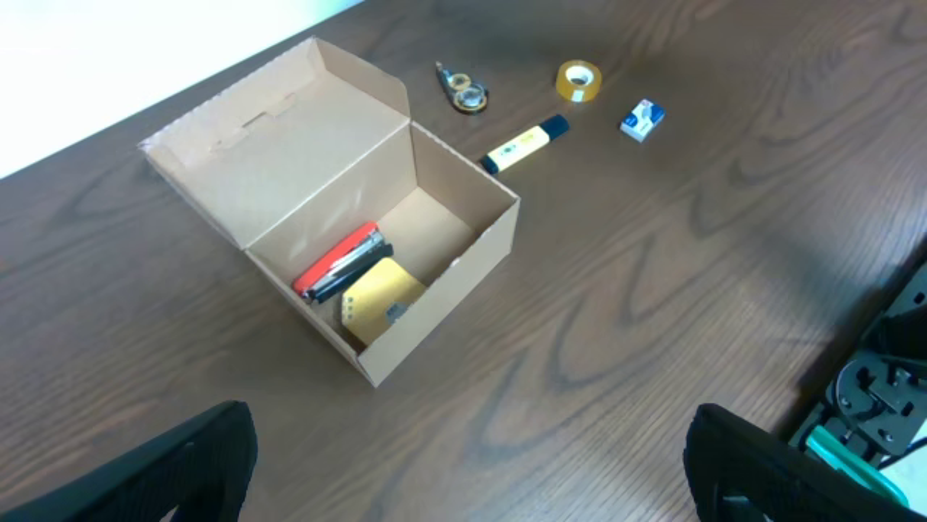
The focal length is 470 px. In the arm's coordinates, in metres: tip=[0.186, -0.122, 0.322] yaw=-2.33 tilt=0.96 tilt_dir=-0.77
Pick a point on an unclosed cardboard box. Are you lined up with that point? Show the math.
Unclosed cardboard box: pixel (300, 158)
Spot straight below the gripper: (458, 497)
Gap right in the picture: about -0.150 m
Gap up in the picture: about 0.273 m
Picture right, in the arm's axes = (cos(yaw), sin(yaw)) = (cos(-2.33), sin(-2.33)) = (-0.688, -0.725)
Picture up, in the arm's axes = (-sin(yaw), cos(yaw)) = (0.725, -0.688)
Move = gap right * picture right + gap up * picture up = -0.150 * (-0.688, -0.725) + 0.273 * (0.725, -0.688) = (0.301, -0.079) m
Target = tip + move = (0.186, -0.122) + (0.301, -0.079) = (0.487, -0.201) m
Length of the move = sqrt(0.301^2 + (-0.079)^2) = 0.311 m
Lined up (within 0.02 m)? 0.311 >= 0.02, so no
